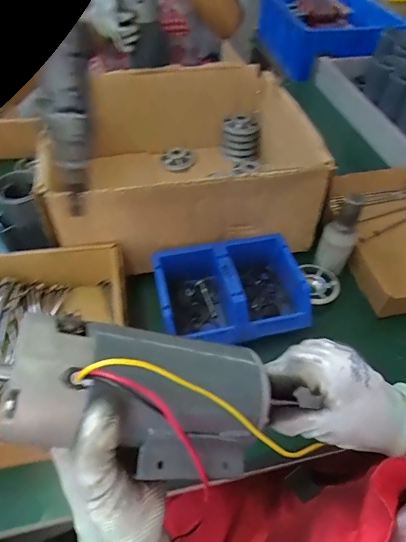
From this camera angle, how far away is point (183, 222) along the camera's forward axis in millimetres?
588

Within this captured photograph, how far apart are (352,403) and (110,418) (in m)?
0.187

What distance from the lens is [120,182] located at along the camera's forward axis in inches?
31.45

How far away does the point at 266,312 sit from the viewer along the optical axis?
63.5 cm

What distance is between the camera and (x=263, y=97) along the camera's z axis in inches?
29.48

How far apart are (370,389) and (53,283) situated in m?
0.470

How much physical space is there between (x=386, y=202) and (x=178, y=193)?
0.472 meters

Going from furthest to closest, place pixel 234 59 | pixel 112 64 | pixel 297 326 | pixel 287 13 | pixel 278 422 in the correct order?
pixel 234 59 → pixel 287 13 → pixel 112 64 → pixel 297 326 → pixel 278 422

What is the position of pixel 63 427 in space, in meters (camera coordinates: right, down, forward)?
(-0.082, 0.092, 0.227)

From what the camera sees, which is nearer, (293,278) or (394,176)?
(293,278)

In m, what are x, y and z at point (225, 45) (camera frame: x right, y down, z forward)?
(0.133, -1.304, 2.239)

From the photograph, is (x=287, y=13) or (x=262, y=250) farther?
(x=287, y=13)

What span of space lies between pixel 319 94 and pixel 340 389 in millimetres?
1029

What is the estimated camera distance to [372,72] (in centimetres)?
94.4

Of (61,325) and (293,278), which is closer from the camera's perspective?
(61,325)

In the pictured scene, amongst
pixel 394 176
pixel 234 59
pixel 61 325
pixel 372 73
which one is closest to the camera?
pixel 61 325

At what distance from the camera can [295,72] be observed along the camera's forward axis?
1.324 metres

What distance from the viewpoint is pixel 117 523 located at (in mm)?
237

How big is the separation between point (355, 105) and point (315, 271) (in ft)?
1.828

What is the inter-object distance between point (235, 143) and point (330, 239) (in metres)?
0.339

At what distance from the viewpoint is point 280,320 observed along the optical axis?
0.561 metres

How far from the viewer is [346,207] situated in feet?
1.923

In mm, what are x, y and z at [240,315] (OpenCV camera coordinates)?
(53, 62, 545)
